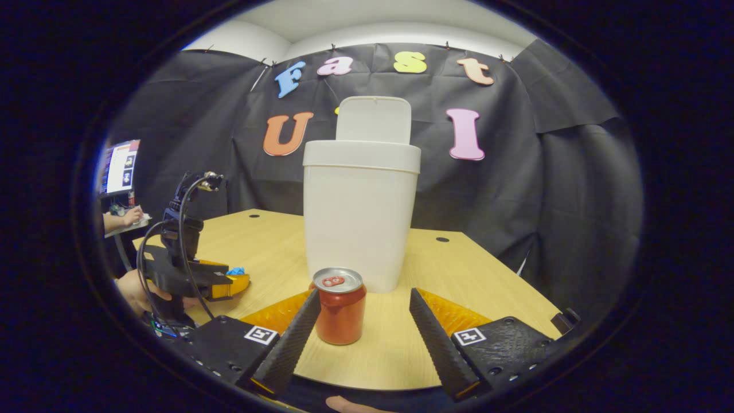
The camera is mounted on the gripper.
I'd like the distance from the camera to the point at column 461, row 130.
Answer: About 27.2 in from the camera.
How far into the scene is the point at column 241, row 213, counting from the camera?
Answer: It's 32.8 in away.
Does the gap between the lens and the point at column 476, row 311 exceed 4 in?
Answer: Yes.
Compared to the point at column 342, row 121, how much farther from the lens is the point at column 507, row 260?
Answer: The point at column 507, row 260 is farther by 11.2 in.
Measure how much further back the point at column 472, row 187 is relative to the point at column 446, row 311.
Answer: Estimated 25.0 in.
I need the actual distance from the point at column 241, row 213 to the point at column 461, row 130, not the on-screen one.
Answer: That's roughly 48.0 in.
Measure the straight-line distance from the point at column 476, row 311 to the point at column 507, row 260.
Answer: 28.0 in or so.
